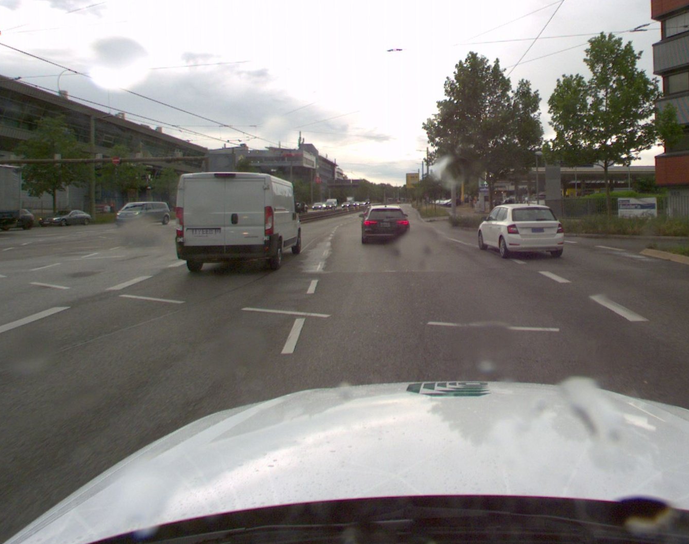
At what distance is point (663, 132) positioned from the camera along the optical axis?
17.9m

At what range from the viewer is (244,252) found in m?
11.1

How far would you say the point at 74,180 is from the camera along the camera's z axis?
52.0 metres

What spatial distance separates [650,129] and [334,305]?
18.5 meters

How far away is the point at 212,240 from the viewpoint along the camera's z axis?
1070 cm

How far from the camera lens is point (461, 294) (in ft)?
26.5

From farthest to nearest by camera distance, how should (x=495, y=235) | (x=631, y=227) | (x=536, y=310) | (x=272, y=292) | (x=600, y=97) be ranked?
(x=600, y=97) → (x=631, y=227) → (x=495, y=235) → (x=272, y=292) → (x=536, y=310)

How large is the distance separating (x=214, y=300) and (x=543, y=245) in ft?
25.1

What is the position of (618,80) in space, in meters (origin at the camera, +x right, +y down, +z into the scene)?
(11.60, -7.90, 18.47)

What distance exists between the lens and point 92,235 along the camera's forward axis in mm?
31630

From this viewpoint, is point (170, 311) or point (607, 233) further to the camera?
point (607, 233)

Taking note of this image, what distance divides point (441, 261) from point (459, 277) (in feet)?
8.96

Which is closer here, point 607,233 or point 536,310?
point 536,310

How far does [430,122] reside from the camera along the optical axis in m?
30.5

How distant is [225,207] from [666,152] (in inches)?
1262

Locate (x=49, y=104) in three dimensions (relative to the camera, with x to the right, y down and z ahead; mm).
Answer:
(-36926, -21701, 69974)

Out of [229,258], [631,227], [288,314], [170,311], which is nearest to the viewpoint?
[288,314]

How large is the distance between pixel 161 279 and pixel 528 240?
835 centimetres

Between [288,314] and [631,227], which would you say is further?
[631,227]

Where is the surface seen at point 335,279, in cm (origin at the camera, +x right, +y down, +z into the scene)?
(-8, 12, 1054)

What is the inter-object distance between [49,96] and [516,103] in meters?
62.9

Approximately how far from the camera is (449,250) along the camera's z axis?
50.0 feet

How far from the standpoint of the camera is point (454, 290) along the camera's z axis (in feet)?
27.8
